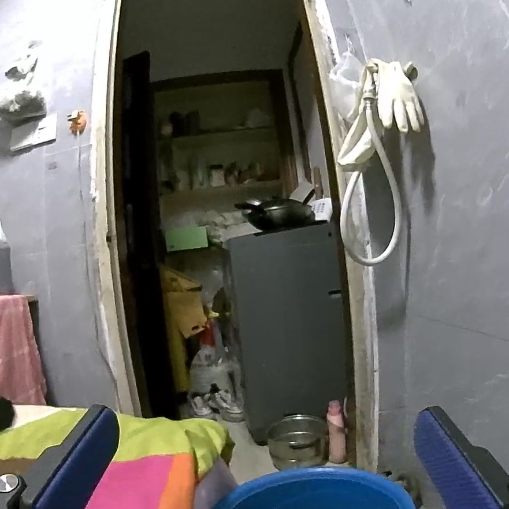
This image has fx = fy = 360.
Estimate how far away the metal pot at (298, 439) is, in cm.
129.0
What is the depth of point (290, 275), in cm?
133.2
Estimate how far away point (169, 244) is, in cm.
203.4
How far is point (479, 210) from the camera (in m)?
0.577
